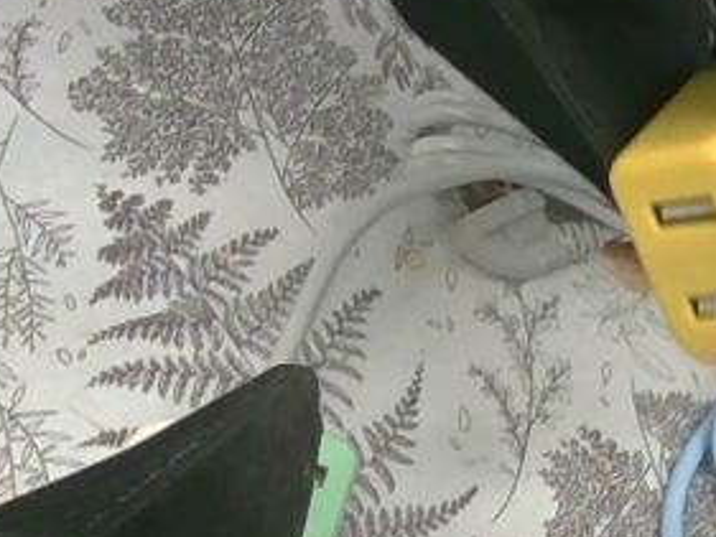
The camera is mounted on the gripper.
dist the spot at pixel column 77, row 416 to the spot at pixel column 360, row 530, in metres? Answer in JSON.
Answer:
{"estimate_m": 0.082}
please estimate depth for the spot at pixel column 704, row 192
Use metres. Answer in JSON.
Answer:
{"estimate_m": 0.166}
Tell me the distance from the viewpoint to the spot at pixel column 29, row 474. Use metres. Answer in JSON.
Answer:
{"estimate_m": 0.303}
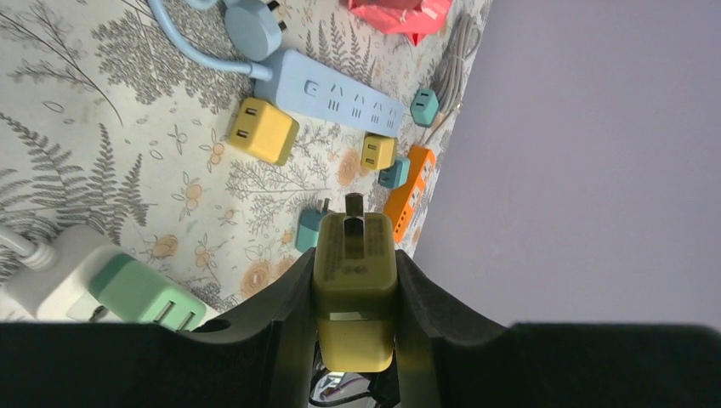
dist the spot at pixel column 72, row 206 to the spot at pixel column 118, row 388, in metres? Answer in JSON.
Answer:
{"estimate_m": 0.223}
please estimate depth for the spot at pixel column 156, row 68
Use metres. Answer in JSON.
Answer:
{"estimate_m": 0.218}
Tell me the distance from the viewpoint to the spot at pixel column 245, row 231. Use metres. Answer in JSON.
Answer:
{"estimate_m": 0.329}
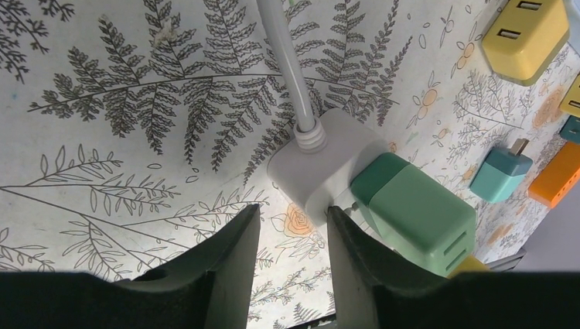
dist the spot at pixel column 537, row 88 to the spot at pixel column 83, row 63, in metres? Answer in JSON.
Answer:
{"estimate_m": 0.339}
please estimate depth for the spot at pixel column 8, row 4
Use metres. Answer in JSON.
Answer:
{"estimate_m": 0.083}
Tell me the distance from the viewpoint to the spot at pixel column 537, row 88. Use metres. Answer in JSON.
Answer:
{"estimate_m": 0.286}
